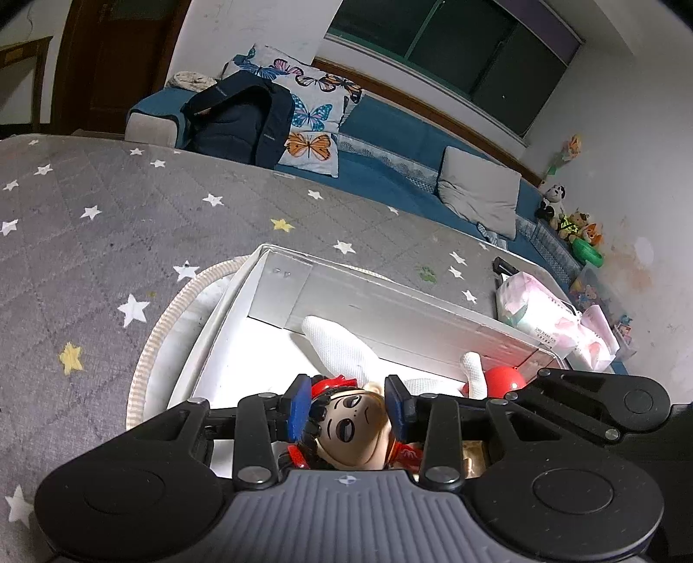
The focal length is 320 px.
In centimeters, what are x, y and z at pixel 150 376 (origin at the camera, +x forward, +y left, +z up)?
(16.4, 11.9, -4.3)

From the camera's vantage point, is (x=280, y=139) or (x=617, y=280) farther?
(x=617, y=280)

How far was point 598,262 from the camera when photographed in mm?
1594

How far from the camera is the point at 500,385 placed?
0.744 feet

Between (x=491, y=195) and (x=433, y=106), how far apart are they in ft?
2.55

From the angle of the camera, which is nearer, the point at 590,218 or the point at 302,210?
the point at 302,210

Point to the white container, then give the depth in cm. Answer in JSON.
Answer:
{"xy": [390, 299], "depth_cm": 21.6}

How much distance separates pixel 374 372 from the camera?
19.6cm

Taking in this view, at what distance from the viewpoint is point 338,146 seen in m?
1.45

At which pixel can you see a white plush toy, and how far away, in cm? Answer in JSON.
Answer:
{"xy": [342, 346], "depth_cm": 20.3}

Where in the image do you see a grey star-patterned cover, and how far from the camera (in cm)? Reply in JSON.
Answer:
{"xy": [108, 242], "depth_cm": 21.2}

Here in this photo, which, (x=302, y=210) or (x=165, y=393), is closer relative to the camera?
(x=165, y=393)

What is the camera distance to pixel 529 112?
7.080 feet

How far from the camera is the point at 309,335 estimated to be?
21.3 cm

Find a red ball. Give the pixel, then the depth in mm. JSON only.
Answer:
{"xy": [502, 379], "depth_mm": 230}

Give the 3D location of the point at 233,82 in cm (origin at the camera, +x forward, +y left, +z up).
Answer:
(77.1, 35.5, 67.9)

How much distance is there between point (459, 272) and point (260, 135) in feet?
2.87

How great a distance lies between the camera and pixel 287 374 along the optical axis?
208 mm

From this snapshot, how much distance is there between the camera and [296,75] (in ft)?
3.90

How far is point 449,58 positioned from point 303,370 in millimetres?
2619

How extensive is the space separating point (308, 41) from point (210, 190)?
1.54m

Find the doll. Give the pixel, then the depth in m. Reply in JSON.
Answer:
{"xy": [350, 428], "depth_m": 0.132}
